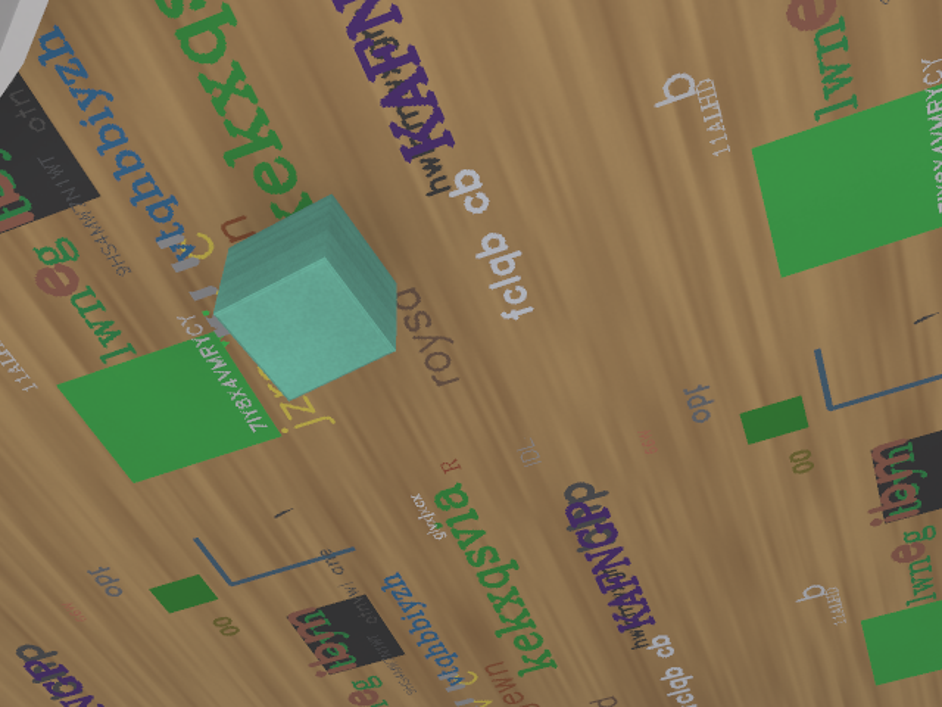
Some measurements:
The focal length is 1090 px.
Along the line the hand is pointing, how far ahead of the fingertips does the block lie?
0.098 m in the pointing direction.
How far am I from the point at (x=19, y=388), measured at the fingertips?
Distance is 0.165 m.
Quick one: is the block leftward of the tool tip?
yes
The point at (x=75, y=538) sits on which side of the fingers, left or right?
left
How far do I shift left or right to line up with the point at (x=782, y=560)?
0.082 m to the right to line up with the point at (x=782, y=560).
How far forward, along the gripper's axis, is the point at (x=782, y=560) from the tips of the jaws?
0.130 m from the fingertips.
